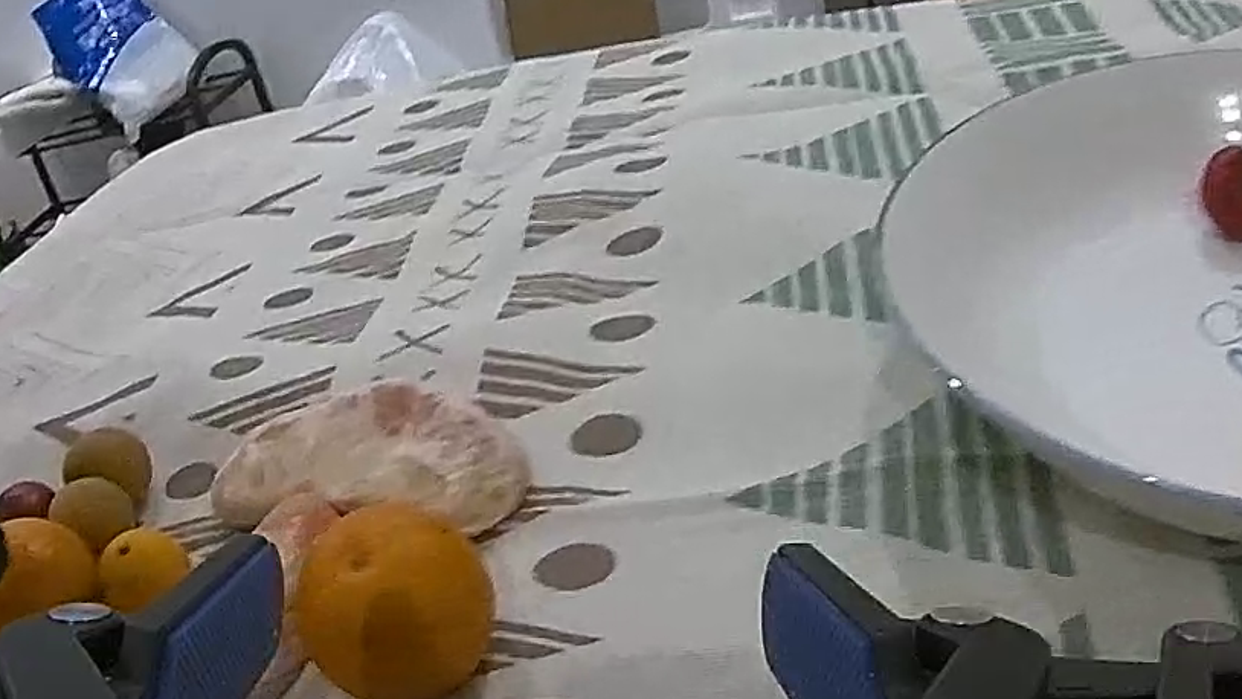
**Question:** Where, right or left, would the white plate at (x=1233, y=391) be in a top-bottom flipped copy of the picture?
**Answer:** right

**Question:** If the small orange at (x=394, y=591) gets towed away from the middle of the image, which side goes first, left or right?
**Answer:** left

